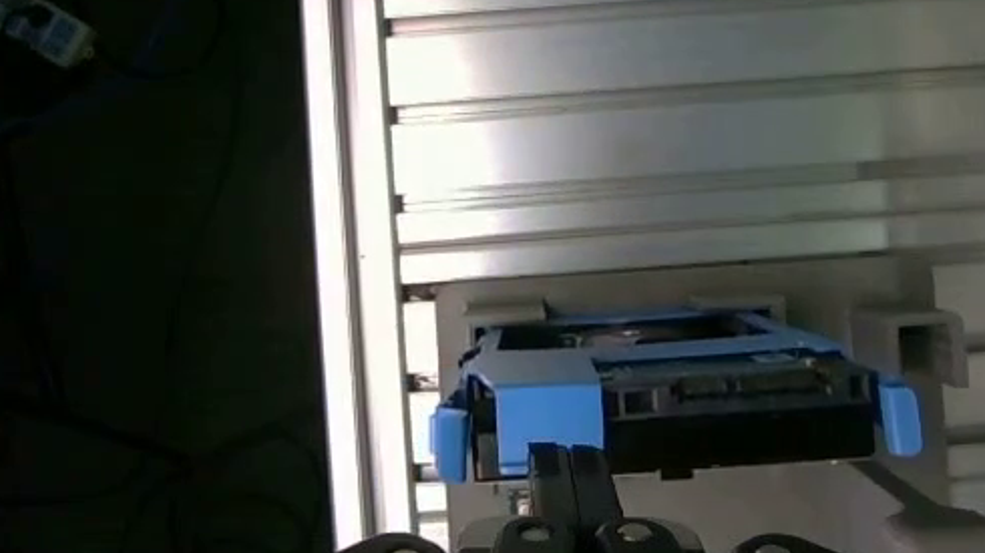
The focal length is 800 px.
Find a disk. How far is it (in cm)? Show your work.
Location: (680, 401)
Endpoints: (442, 399), (900, 387)
Size in the image = √((900 - 442)² + (399 - 387)²) = 458 px
Real size ≈ 11.4 cm
Depth = focal length × real size / size in the image = 800 × 11.4 / 458 = 19.9 cm
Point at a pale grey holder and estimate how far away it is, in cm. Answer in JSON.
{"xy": [903, 332], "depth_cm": 32.7}
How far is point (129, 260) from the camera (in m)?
1.193
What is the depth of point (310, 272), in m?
1.188
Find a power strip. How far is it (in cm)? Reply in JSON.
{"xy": [19, 15], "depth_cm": 119.4}
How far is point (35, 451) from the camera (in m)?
1.185
